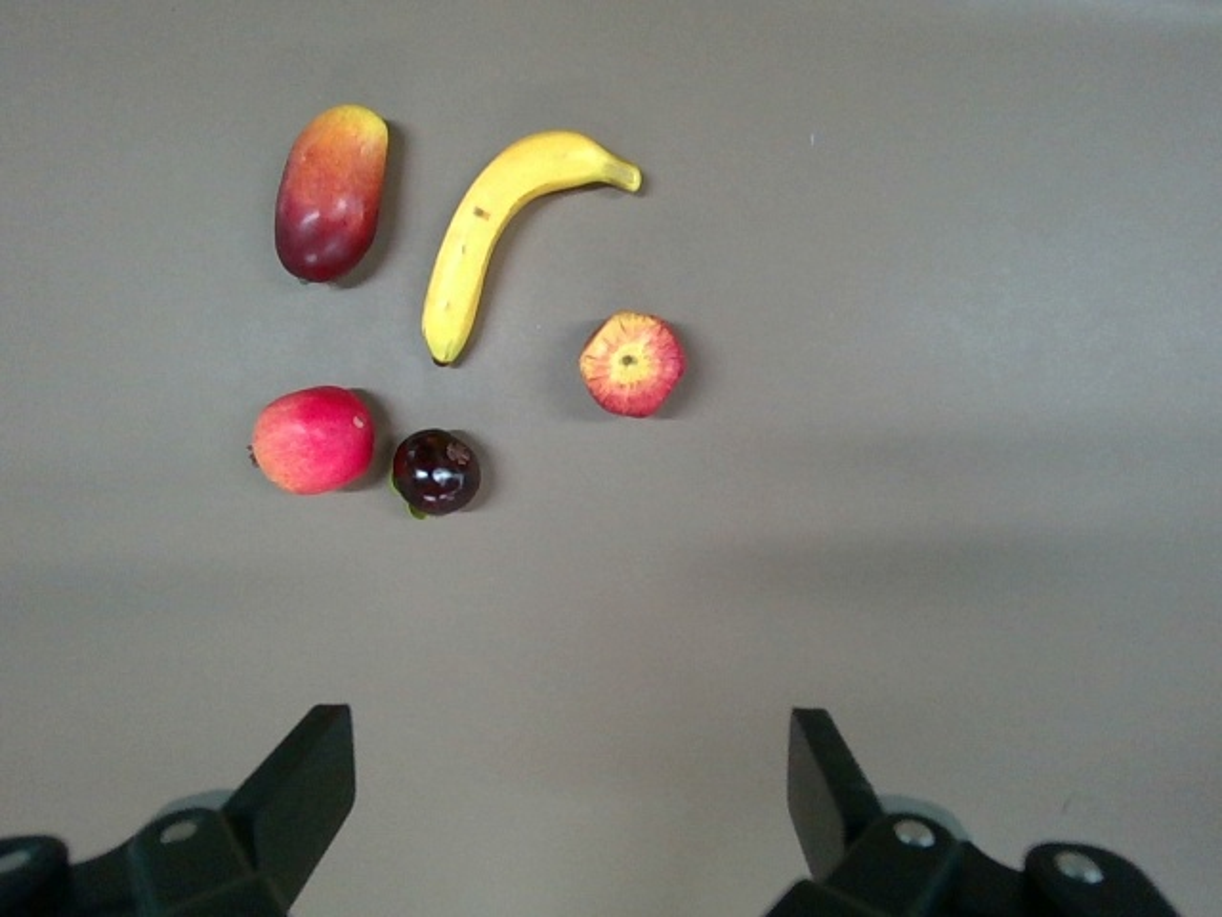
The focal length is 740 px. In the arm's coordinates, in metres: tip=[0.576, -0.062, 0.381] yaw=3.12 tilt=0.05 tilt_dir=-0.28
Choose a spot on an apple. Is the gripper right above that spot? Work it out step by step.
Apple: pixel (632, 365)
Where the gripper would land: (630, 511)
Error right in the picture ≈ 0.007 m
Error up in the picture ≈ 0.103 m
Picture right, in the arm's axes = (cos(yaw), sin(yaw)) = (cos(3.12), sin(3.12)) = (-1.000, 0.022)
Picture up, in the arm's axes = (-sin(yaw), cos(yaw)) = (-0.022, -1.000)
Move = error right × picture right + error up × picture up = 0.007 × (-1.000, 0.022) + 0.103 × (-0.022, -1.000) = (-0.009, -0.103) m
New position = tip + move = (0.576, -0.062) + (-0.009, -0.103) = (0.567, -0.165) m
Length of the move = √((-0.009)² + (-0.103)²) = 0.103 m
Lined up (within 0.02 m)? 0.103 ≥ 0.02, so no
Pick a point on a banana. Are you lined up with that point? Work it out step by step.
Banana: pixel (487, 239)
Where the gripper would land: (630, 511)
Error right in the picture ≈ -0.091 m
Error up in the picture ≈ 0.192 m
Picture right, in the arm's axes = (cos(yaw), sin(yaw)) = (cos(3.12), sin(3.12)) = (-1.000, 0.022)
Picture up, in the arm's axes = (-sin(yaw), cos(yaw)) = (-0.022, -1.000)
Move = error right × picture right + error up × picture up = -0.091 × (-1.000, 0.022) + 0.192 × (-0.022, -1.000) = (0.087, -0.194) m
New position = tip + move = (0.576, -0.062) + (0.087, -0.194) = (0.663, -0.256) m
Length of the move = √(0.087² + (-0.194)²) = 0.213 m
Lined up (within 0.02 m)? 0.213 ≥ 0.02, so no
